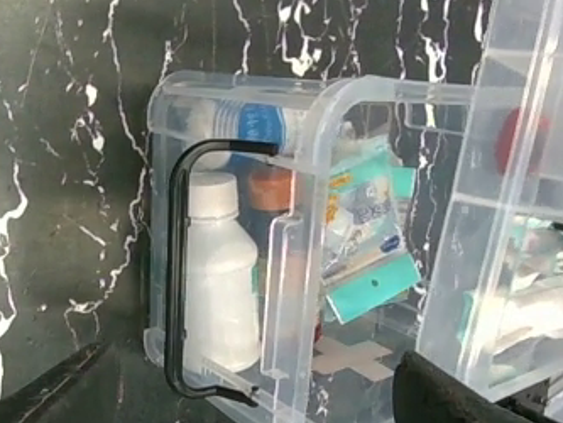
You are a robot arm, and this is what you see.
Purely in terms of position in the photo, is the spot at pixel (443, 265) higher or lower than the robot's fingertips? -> higher
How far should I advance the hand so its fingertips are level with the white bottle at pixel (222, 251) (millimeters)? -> 134
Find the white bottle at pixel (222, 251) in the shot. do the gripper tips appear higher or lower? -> lower
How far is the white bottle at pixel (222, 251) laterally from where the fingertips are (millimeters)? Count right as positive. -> -18
